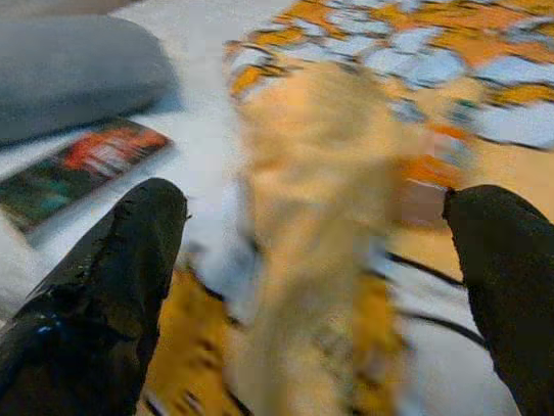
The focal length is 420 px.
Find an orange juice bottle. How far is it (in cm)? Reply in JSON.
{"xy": [437, 170], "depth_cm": 31.7}
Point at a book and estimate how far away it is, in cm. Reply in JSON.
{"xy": [32, 195], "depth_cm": 46.0}
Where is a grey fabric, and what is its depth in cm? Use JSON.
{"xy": [36, 78], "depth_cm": 54.6}
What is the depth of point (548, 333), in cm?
6.7
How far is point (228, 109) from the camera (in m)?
0.581
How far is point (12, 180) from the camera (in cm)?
49.2
